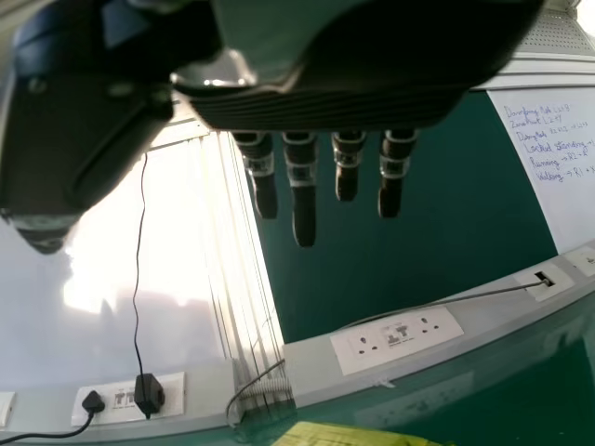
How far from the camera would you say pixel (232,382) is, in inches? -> Estimated at 21.8 in.
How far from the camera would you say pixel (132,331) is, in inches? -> Estimated at 24.5 in.
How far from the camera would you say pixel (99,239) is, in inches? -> Estimated at 26.2 in.
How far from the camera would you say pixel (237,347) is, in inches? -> Estimated at 24.8 in.
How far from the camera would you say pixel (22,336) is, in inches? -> Estimated at 23.1 in.
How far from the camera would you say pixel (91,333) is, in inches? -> Estimated at 24.0 in.
